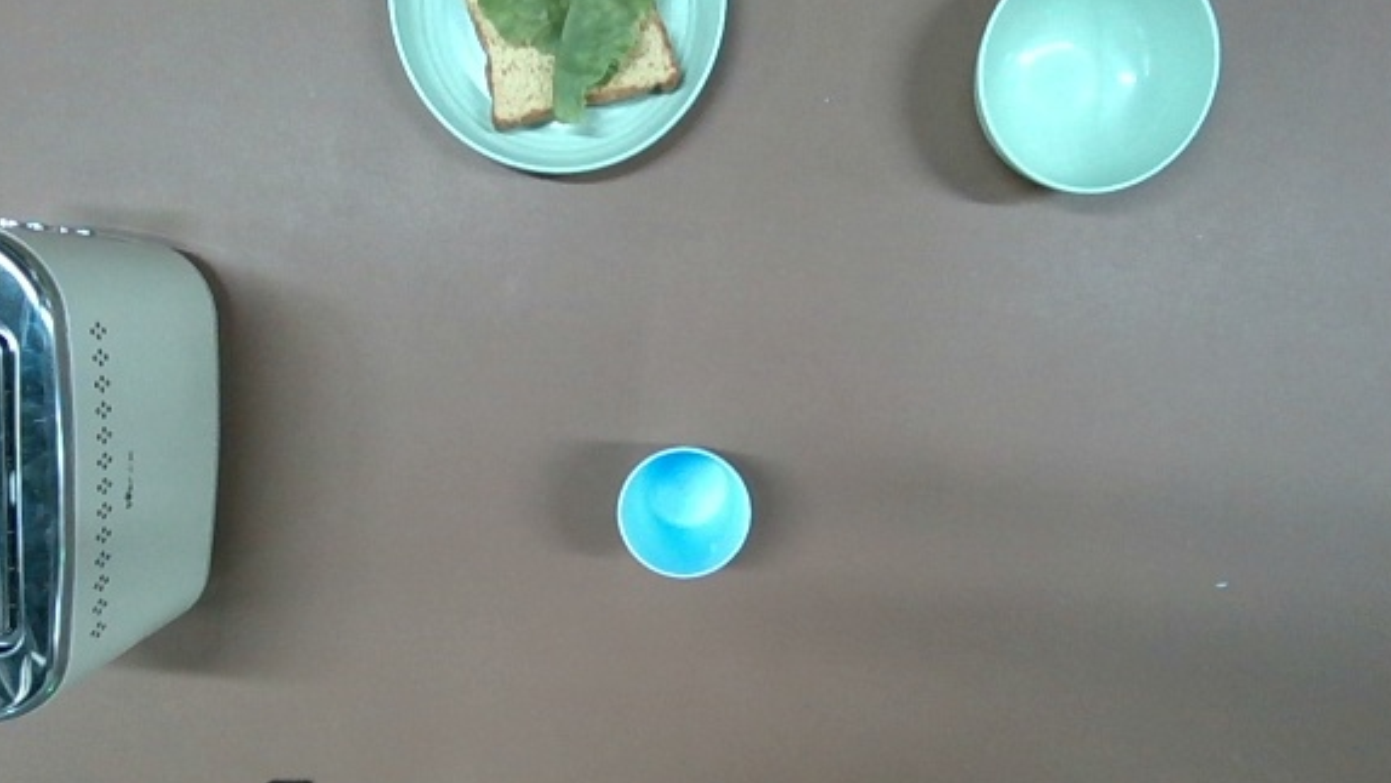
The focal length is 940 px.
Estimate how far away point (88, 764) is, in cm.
67.4
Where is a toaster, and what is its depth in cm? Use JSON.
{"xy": [42, 352], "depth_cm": 44.1}
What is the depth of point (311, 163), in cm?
59.3
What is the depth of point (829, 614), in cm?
64.3
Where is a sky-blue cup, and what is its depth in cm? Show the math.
Position in the image: (682, 512)
Edges: (638, 466), (731, 559)
Apparent size = sqrt((731 - 638)**2 + (559 - 466)**2) = 132 px
Real size ~ 8.7 cm
Depth = focal length * real size / apparent size = 940 * 8.7 / 132 = 62.0 cm
